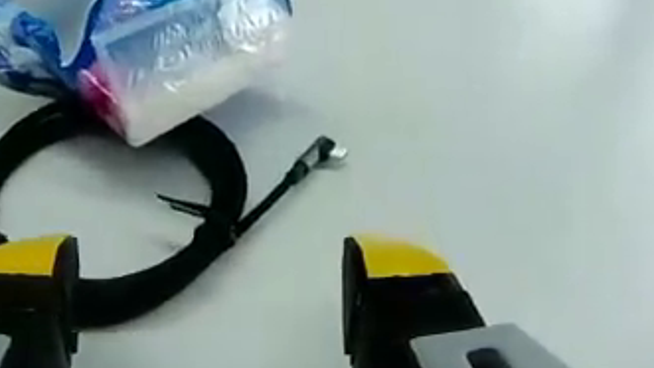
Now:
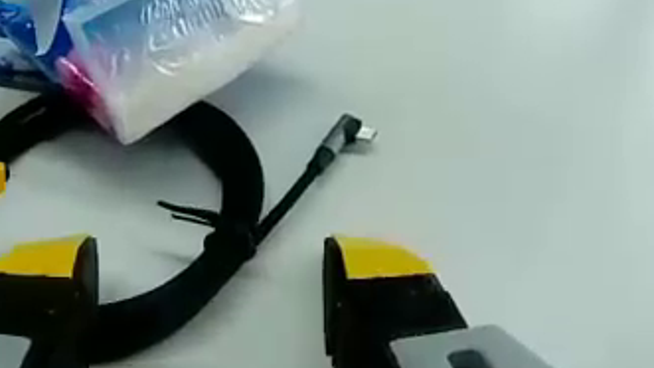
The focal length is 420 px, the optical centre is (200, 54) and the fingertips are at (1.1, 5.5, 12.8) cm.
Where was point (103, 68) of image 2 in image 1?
[121, 82]
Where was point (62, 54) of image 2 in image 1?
[84, 67]
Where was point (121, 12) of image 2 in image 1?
[139, 37]
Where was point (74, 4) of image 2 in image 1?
[100, 27]
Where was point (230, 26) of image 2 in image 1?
[227, 54]
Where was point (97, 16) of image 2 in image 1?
[119, 39]
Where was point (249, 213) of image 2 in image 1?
[233, 210]
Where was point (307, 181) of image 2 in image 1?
[283, 188]
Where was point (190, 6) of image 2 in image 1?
[195, 35]
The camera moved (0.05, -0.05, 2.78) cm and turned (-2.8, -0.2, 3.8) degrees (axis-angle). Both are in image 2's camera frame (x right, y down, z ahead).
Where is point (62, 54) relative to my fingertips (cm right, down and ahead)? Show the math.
Same point in image 1: (84, 67)
Lens distortion: small
With the camera's turn undone = (84, 67) rotated by (2.8, 0.2, -3.8) degrees = (86, 54)
Parallax in x = 86 - 62 = 24 px
Pixels from centre = 86 - 200 = -114 px
Depth = (focal length * move right - pixels from centre * move ahead) / parallax = (420 * 0.05 - (-114) * 2.78) / 24 = (21 - (-316.92)) / 24 = 337.92 / 24 = 14.1 cm
Right of the camera ≈ -4.8 cm
Down from the camera ≈ 0.0 cm
From the fingertips = (right, down, depth) - fingertips = (-4.8, 0.0, 14.1) - (1.1, 5.5, 12.8) = (-5.9, -5.5, 1.3) cm
Between the fingers? no
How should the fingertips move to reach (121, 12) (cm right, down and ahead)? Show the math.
Same point in image 1: (139, 37)
Lens distortion: too large to triangulate
Depth by eye ≈ 14.4 cm
Right of the camera = (x - centre x) * depth / focal length = (121 - 200) * 14.4 / 420 = -2.7 cm
Down from the camera = (y - centre y) * depth / focal length = (12 - 54) * 14.4 / 420 = -1.4 cm
From the fingertips = (right, down, depth) - fingertips = (-2.7, -1.4, 14.4) - (1.1, 5.5, 12.8) = (-3.8, -6.9, 1.6) cm
Between the fingers? no
